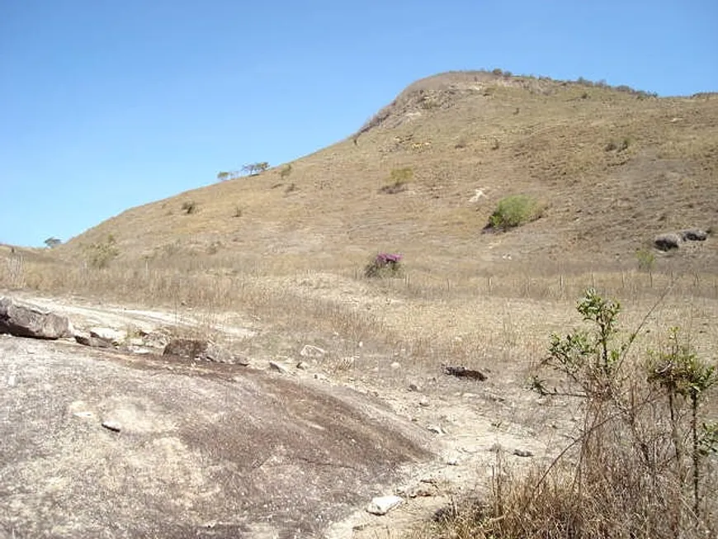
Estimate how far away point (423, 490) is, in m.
4.086
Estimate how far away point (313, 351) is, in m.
8.180
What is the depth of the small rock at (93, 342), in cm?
564.8
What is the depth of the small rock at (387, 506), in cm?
378.3
